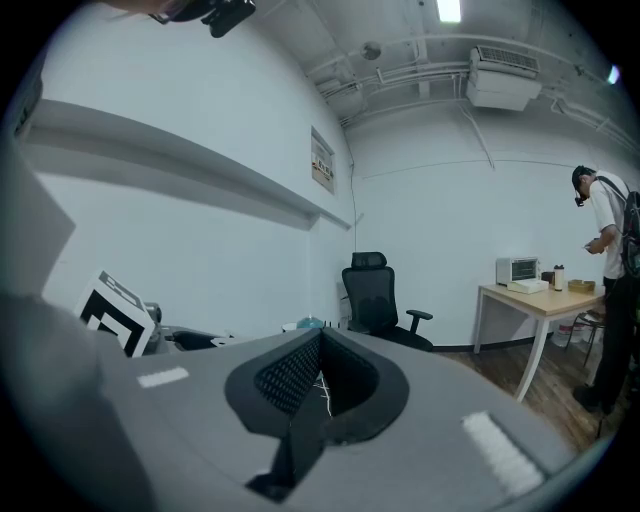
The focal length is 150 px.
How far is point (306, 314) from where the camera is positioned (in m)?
1.120

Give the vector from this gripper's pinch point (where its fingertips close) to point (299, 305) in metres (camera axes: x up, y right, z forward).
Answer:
(-0.322, -0.155, 0.953)

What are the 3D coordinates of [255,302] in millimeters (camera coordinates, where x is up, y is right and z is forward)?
(-257, -351, 743)

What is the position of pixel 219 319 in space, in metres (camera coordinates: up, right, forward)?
(-0.288, -0.450, 0.560)

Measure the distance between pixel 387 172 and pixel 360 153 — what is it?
0.474 metres

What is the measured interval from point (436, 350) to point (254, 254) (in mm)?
1987

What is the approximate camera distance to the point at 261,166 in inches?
24.51

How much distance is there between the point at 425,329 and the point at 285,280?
60.79 inches

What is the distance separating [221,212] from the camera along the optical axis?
23.87 inches

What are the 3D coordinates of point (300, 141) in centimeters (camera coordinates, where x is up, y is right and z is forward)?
(78.7, -14.9, 90.9)

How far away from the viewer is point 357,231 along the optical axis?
5.785 ft

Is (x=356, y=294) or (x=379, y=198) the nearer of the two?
(x=356, y=294)

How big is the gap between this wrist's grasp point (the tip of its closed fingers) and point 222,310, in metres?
0.671

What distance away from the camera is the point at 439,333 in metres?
1.260

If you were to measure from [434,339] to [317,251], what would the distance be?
1569 mm

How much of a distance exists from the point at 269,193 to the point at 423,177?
5.298 feet

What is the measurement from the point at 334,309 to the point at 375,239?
2.944 ft

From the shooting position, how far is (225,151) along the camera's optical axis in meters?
0.460

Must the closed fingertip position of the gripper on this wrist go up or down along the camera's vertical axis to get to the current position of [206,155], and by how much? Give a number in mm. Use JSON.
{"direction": "up", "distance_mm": 431}

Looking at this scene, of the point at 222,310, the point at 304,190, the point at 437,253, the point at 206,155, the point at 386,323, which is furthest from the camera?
the point at 437,253

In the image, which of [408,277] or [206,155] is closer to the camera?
[206,155]

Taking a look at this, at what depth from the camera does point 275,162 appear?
2.312 feet

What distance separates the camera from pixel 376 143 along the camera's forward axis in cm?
163.2

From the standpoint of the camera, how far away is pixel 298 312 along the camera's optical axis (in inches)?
41.08

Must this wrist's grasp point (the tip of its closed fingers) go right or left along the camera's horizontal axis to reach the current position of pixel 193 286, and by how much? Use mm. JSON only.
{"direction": "left", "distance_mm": 495}

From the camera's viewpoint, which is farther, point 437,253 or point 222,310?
point 437,253

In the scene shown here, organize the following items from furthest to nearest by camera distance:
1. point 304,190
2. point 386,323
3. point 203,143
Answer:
point 386,323 → point 304,190 → point 203,143
